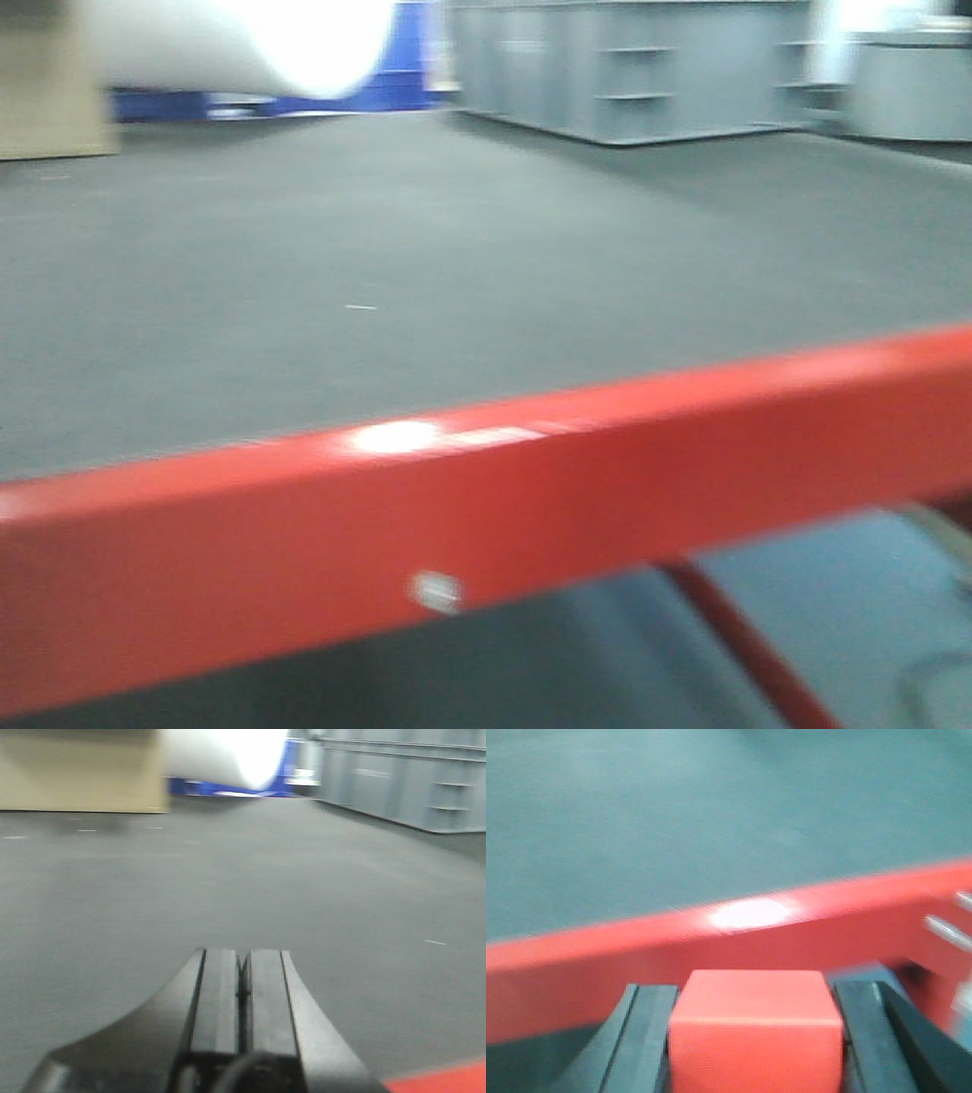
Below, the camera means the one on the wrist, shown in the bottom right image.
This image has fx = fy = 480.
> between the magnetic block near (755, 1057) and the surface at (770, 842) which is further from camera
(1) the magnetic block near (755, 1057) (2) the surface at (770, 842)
(2)
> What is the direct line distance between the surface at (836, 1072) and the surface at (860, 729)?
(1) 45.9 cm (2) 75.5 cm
(2)
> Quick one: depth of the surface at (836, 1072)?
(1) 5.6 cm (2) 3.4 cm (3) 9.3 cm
(3)
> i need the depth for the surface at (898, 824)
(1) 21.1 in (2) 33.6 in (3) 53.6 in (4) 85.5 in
(1)
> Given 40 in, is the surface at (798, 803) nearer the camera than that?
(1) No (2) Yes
(2)
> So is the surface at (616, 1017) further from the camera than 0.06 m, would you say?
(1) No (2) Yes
(2)
